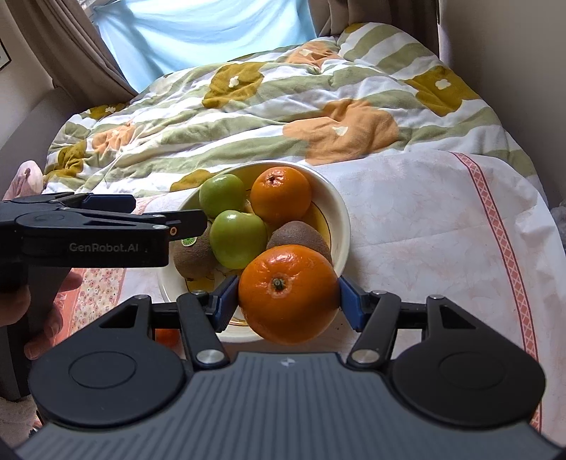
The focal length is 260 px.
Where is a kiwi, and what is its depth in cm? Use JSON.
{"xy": [295, 232], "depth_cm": 22.3}
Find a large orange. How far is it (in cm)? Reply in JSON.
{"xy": [287, 289], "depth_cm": 11.5}
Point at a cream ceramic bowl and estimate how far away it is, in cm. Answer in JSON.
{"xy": [327, 214], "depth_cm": 26.4}
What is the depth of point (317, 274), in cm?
12.0
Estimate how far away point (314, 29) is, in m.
1.045
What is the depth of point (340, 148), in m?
0.581
